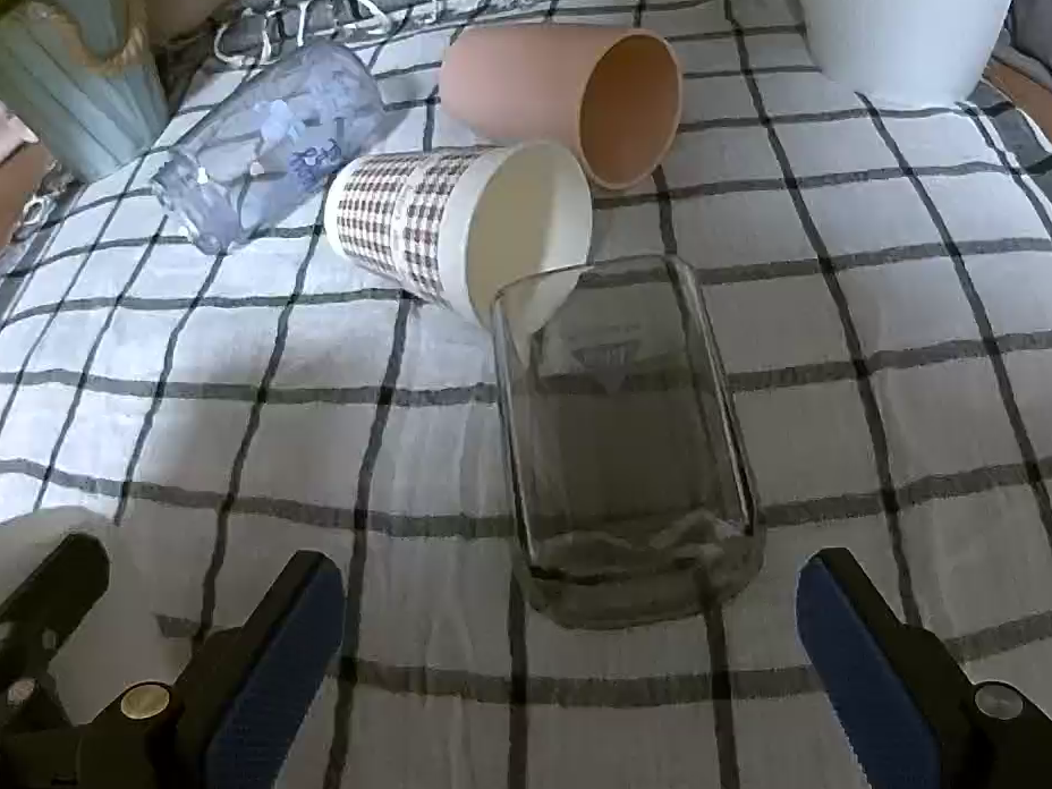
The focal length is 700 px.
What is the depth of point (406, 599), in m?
0.206
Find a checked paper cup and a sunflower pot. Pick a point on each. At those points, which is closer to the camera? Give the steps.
Checked paper cup: at (455, 225), depth ≈ 22.1 cm
Sunflower pot: at (64, 61), depth ≈ 34.3 cm
Compare the depths: 22.1 < 34.3
Closer: checked paper cup
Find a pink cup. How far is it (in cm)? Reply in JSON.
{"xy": [492, 76], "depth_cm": 29.3}
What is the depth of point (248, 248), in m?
0.329
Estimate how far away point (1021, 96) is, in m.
0.330
